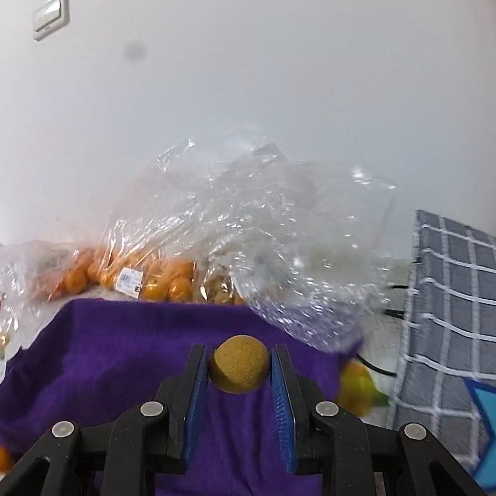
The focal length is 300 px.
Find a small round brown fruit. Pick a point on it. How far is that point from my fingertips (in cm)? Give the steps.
Where the fingertips would meet: at (241, 360), depth ≈ 12.9 cm
Small round brown fruit: at (239, 370), depth ≈ 11.5 cm
Forward = object depth - fingertip depth = 11.5 - 12.9 = -1.4 cm
Right of the fingertips ≈ -0.1 cm
Down from the fingertips ≈ 0.0 cm
Total distance = sqrt(forward^2 + right^2 + down^2) = sqrt((-1.4)^2 + (-0.1)^2 + 0.0^2) = 1.4 cm
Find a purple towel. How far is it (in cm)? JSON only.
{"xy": [119, 359], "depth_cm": 30.4}
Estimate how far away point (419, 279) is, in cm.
26.9
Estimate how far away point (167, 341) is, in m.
0.323
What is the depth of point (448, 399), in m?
0.187
